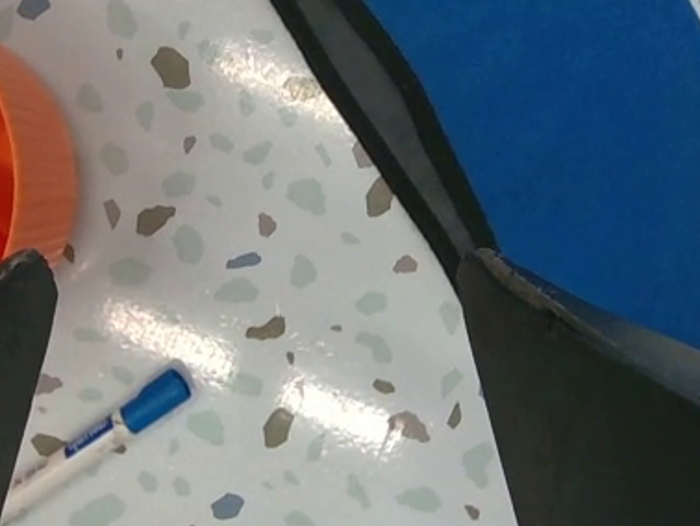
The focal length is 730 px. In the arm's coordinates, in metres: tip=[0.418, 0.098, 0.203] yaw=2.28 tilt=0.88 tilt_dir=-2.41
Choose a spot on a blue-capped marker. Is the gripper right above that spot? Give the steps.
Blue-capped marker: at (169, 389)
Spot straight below the gripper: (271, 214)
Error right in the picture: about -0.046 m
Error up in the picture: about -0.079 m
Picture right, in the arm's axes = (cos(yaw), sin(yaw)) = (cos(2.28), sin(2.28)) = (-0.651, 0.759)
Picture up, in the arm's axes = (-sin(yaw), cos(yaw)) = (-0.759, -0.651)
Move = error right * picture right + error up * picture up = -0.046 * (-0.651, 0.759) + (-0.079) * (-0.759, -0.651) = (0.090, 0.017) m
New position = tip + move = (0.418, 0.098) + (0.090, 0.017) = (0.508, 0.115) m
Distance to move = sqrt(0.090^2 + 0.017^2) = 0.092 m
Lined up (within 0.02 m)? 0.092 >= 0.02, so no
